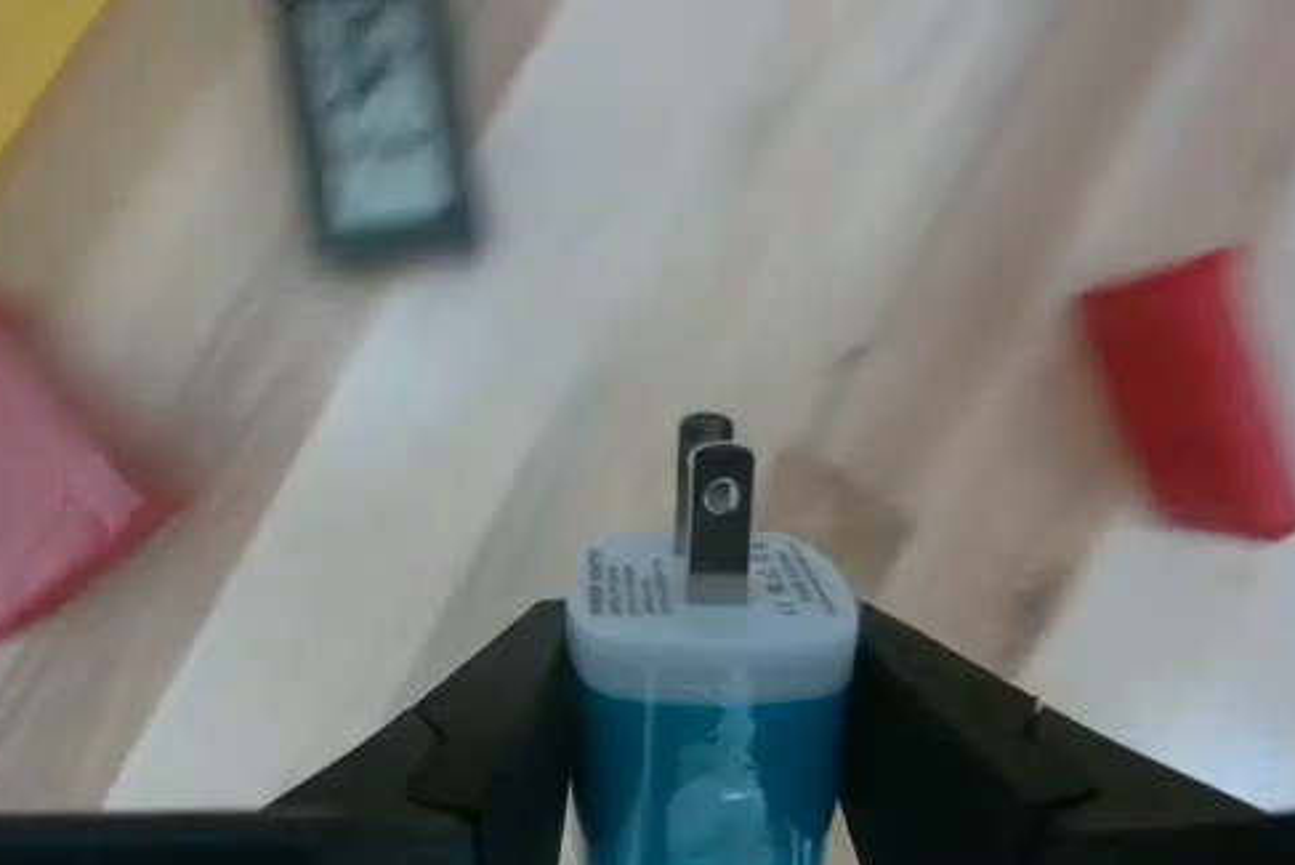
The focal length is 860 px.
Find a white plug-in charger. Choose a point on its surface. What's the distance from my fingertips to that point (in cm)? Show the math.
Where the fingertips would meet: at (705, 637), depth ≈ 11.0 cm
White plug-in charger: at (711, 610), depth ≈ 8.6 cm
Forward = object depth - fingertip depth = 8.6 - 11.0 = -2.4 cm
Right of the fingertips ≈ -0.2 cm
Down from the fingertips ≈ -0.7 cm
Total distance = √(forward² + right² + down²) = √((-2.4)² + (-0.2)² + (-0.7)²) = 2.5 cm
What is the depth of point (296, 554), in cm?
18.8
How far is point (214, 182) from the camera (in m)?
0.182
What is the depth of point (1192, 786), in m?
0.061
